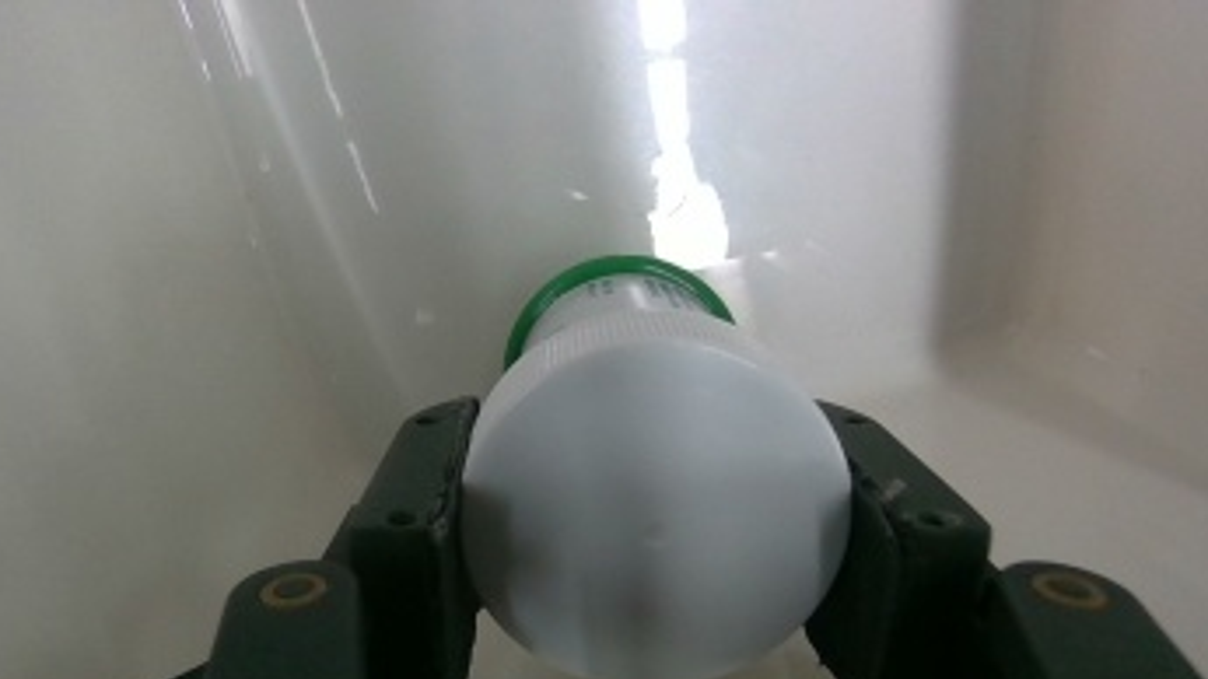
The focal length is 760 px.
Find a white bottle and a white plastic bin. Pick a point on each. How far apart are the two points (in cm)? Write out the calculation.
White bottle: pixel (660, 488), depth ≈ 8.1 cm
White plastic bin: pixel (915, 169), depth ≈ 15.0 cm
Gap in the image plane ≈ 8.2 cm
Depth gap = 15.0 − 8.1 = 6.9 cm
Total distance = √(gap in the image plane² + depth gap²) = √(8.2² + 6.9²) = 10.7 cm
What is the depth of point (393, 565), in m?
0.074
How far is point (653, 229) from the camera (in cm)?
15.0
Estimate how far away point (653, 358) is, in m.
0.078
